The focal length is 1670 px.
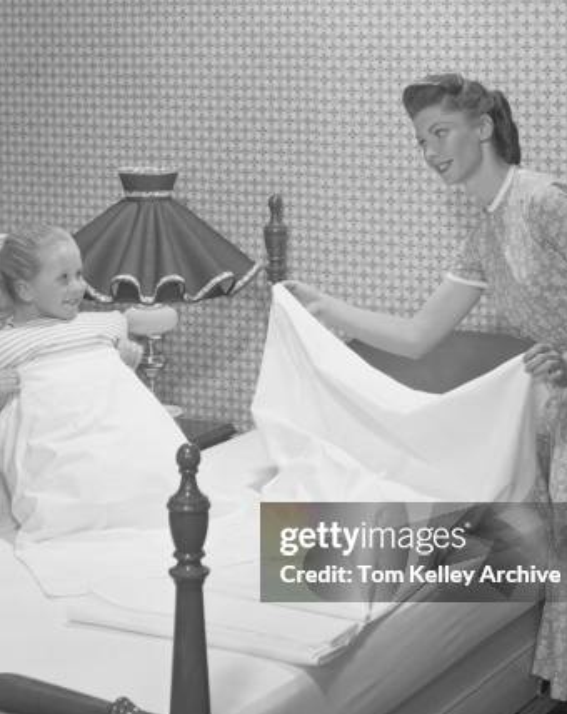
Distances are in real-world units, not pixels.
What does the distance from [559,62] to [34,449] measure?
5.34 ft

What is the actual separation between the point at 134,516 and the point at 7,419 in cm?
39

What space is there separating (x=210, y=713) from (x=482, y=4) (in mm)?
2257

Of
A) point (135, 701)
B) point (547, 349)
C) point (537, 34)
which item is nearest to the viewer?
point (135, 701)

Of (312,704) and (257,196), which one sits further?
(257,196)

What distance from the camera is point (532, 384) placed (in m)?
3.75

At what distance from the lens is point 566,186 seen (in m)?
3.71

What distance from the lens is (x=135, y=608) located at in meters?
3.18

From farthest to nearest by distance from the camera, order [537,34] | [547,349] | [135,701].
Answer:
1. [537,34]
2. [547,349]
3. [135,701]

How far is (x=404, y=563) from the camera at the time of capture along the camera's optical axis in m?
3.47

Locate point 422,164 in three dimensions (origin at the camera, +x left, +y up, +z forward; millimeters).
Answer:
(-370, 511, 4444)

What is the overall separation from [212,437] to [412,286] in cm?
70

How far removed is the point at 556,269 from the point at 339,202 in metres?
1.06

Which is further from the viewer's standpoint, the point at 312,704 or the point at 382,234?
the point at 382,234

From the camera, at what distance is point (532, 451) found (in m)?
3.78

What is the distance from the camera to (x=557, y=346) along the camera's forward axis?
12.3 feet

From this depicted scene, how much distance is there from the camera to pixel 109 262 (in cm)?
436

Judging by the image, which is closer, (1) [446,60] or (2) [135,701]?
(2) [135,701]

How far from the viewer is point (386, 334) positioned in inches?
165

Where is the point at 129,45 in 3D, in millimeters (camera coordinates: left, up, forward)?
(445, 898, 4832)

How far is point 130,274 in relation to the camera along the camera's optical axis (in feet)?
14.2

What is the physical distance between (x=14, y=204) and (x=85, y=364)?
125 cm

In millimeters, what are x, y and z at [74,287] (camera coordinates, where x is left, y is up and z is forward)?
(508, 168, 4054)
